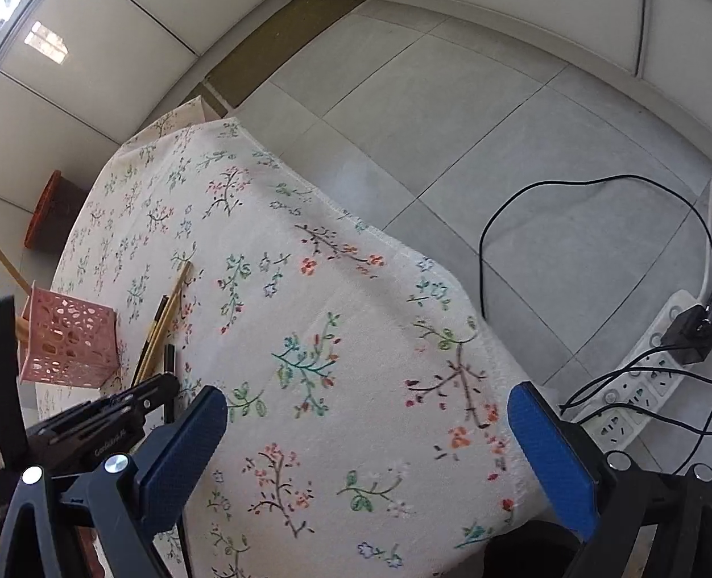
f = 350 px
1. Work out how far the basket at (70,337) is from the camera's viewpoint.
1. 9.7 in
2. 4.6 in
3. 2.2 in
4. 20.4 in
1
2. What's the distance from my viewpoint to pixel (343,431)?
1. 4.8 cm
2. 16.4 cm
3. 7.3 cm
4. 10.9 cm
2
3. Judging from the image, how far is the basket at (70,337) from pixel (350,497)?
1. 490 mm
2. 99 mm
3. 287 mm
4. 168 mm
3
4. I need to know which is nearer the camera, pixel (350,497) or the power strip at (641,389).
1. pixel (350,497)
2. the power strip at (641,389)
1
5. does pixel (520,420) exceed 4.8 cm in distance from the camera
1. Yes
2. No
1
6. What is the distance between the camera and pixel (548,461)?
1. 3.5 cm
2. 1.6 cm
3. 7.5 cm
3
